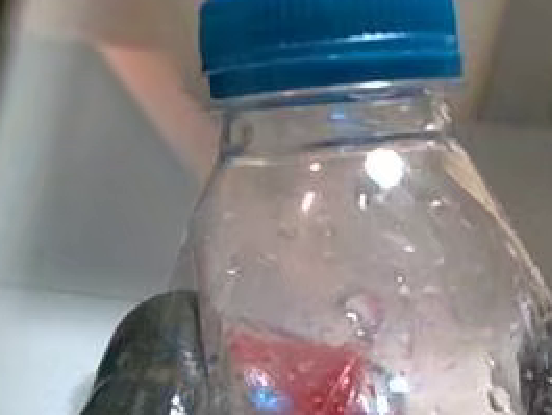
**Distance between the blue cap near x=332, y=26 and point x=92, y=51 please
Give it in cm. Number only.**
88.8

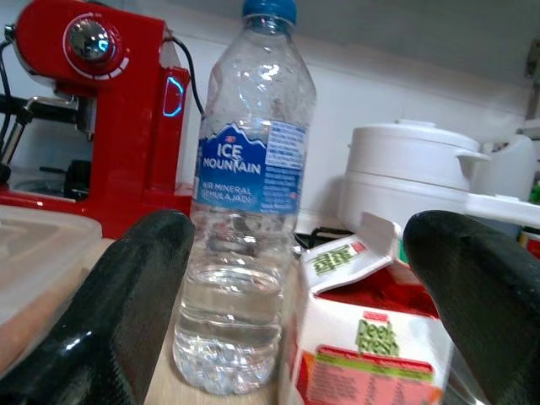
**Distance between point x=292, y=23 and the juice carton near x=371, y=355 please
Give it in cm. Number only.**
17.2

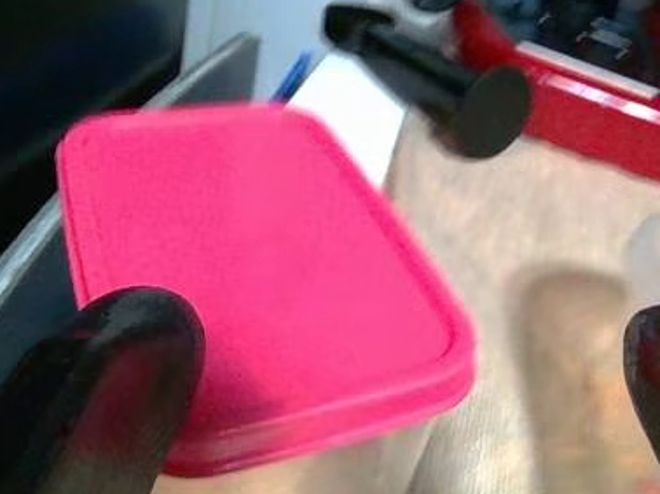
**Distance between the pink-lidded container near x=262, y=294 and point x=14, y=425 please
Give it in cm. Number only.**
6.8

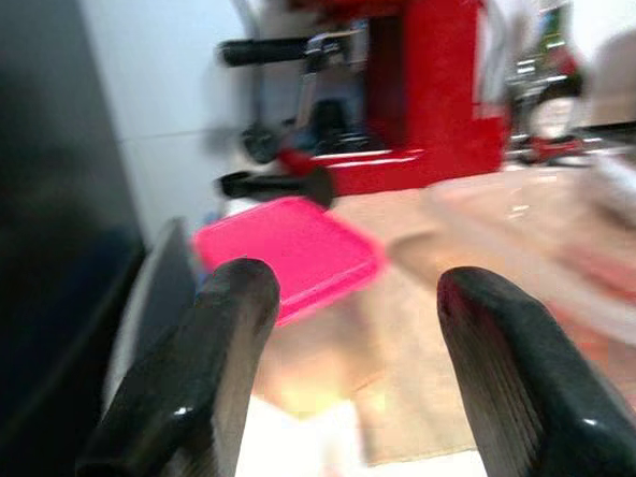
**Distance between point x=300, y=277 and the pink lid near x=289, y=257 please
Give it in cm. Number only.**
1.7

